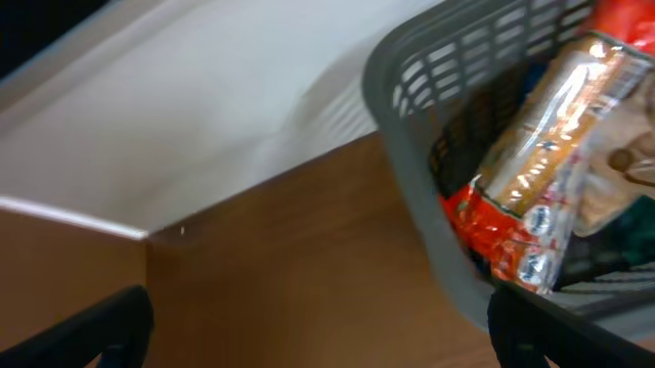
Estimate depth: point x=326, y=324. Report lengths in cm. 53.9
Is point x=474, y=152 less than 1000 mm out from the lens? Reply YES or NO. YES.
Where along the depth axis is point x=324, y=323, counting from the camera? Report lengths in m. 0.541
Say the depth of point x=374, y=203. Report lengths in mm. 583
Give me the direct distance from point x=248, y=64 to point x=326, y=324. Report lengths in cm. 41.3
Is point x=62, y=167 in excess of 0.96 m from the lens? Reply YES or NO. NO.
